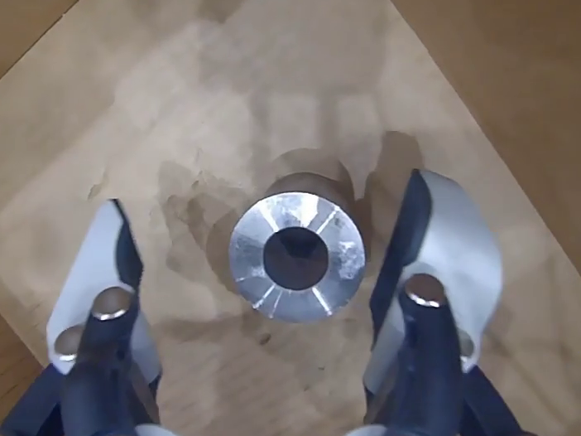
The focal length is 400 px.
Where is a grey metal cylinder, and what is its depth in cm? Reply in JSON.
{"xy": [296, 249], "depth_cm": 12.0}
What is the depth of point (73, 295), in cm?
9.1
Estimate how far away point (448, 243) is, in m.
0.091
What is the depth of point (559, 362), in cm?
15.7
